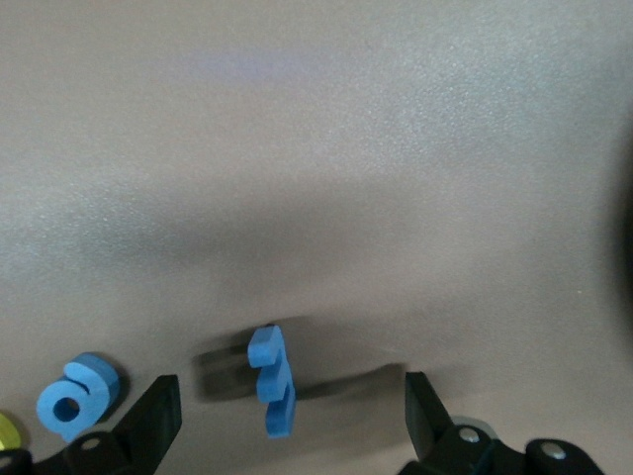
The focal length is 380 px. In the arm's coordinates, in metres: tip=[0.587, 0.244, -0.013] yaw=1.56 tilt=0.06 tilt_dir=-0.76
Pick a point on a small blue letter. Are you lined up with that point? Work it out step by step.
Small blue letter: at (272, 380)
Going straight down, the gripper lands at: (293, 378)
Error right in the picture: about -0.004 m
Error up in the picture: about 0.016 m
Picture right, in the arm's axes = (cos(yaw), sin(yaw)) = (cos(1.56), sin(1.56)) = (0.011, 1.000)
Picture up, in the arm's axes = (-sin(yaw), cos(yaw)) = (-1.000, 0.011)
Move = error right * picture right + error up * picture up = -0.004 * (0.011, 1.000) + 0.016 * (-1.000, 0.011) = (-0.016, -0.004) m
Goal = tip + move = (0.587, 0.244) + (-0.016, -0.004) = (0.571, 0.240) m
Length of the move = sqrt((-0.016)^2 + (-0.004)^2) = 0.016 m
Lined up (within 0.02 m)? 0.016 < 0.02, so yes
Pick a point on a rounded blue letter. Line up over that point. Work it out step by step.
Rounded blue letter: at (78, 395)
Going straight down, the gripper lands at: (293, 378)
Error right in the picture: about -0.083 m
Error up in the picture: about 0.001 m
Picture right, in the arm's axes = (cos(yaw), sin(yaw)) = (cos(1.56), sin(1.56)) = (0.011, 1.000)
Picture up, in the arm's axes = (-sin(yaw), cos(yaw)) = (-1.000, 0.011)
Move = error right * picture right + error up * picture up = -0.083 * (0.011, 1.000) + 0.001 * (-1.000, 0.011) = (-0.002, -0.083) m
Goal = tip + move = (0.587, 0.244) + (-0.002, -0.083) = (0.585, 0.161) m
Length of the move = sqrt((-0.002)^2 + (-0.083)^2) = 0.083 m
Already lined up (within 0.02 m)? 0.083 >= 0.02, so no
